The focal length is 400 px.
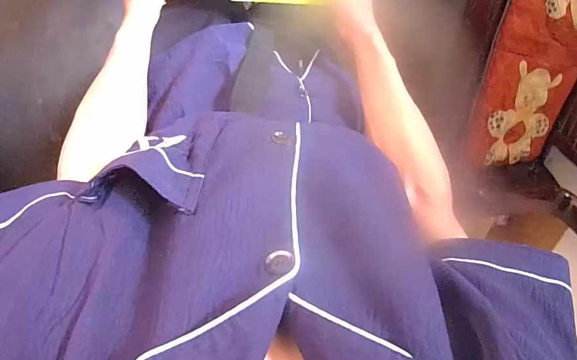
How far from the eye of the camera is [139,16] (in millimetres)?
452

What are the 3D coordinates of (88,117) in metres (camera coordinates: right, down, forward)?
(-0.207, -0.063, 0.374)

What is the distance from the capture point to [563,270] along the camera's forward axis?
271mm

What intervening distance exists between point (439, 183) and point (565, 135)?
115.7 centimetres

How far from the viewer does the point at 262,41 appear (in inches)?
19.95

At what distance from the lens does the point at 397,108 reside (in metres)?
0.444

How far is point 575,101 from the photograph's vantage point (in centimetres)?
112.9

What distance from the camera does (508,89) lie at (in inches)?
43.24

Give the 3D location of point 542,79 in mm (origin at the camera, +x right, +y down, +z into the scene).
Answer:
(844, -300, 1086)

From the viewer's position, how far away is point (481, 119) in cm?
116.7

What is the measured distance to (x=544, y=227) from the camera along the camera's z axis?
4.382ft

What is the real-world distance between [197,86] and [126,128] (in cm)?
9.8

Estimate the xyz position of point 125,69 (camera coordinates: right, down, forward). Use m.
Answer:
(-0.189, -0.127, 0.423)

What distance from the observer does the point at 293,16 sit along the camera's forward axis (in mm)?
671
